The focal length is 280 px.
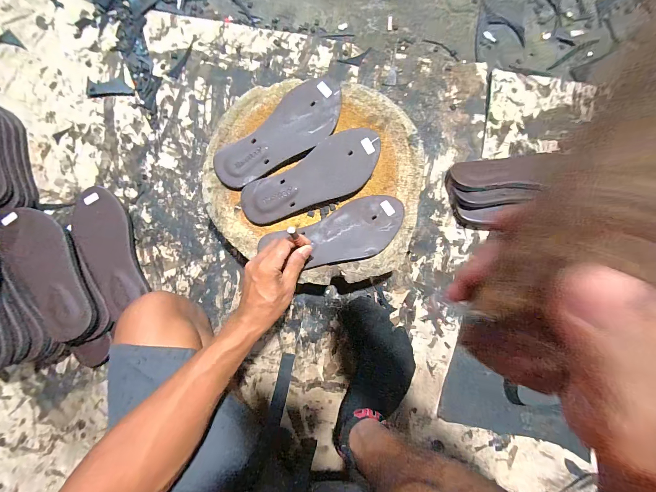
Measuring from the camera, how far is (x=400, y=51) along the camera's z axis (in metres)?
0.574

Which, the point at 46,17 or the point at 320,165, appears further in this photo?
the point at 46,17

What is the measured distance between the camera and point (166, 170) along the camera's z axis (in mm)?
547

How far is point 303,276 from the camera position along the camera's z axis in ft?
1.501

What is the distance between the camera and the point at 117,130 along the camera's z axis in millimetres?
552

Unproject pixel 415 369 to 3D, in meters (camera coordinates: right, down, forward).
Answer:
(0.163, 0.229, 0.521)

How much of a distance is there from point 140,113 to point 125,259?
0.291m

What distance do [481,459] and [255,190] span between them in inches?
24.45

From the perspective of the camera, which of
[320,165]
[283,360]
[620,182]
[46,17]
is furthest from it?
[46,17]

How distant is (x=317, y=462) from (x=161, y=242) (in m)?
0.489

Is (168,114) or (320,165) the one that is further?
(168,114)

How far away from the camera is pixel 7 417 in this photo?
19.78 inches

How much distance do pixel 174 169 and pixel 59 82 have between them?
296 millimetres

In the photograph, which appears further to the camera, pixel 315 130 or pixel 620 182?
pixel 315 130

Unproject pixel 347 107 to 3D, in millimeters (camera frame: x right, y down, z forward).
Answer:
(33, -236, 478)

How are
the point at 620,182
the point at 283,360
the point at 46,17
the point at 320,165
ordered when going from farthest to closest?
1. the point at 46,17
2. the point at 283,360
3. the point at 320,165
4. the point at 620,182

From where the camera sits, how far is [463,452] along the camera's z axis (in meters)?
0.503

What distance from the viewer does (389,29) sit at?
0.579 m

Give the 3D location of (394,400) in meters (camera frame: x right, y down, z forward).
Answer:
(0.123, 0.284, 0.516)

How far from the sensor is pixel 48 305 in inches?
18.21

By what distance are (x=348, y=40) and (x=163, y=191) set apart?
0.478m

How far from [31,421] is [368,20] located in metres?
0.998

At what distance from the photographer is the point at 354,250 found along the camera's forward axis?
0.462 meters
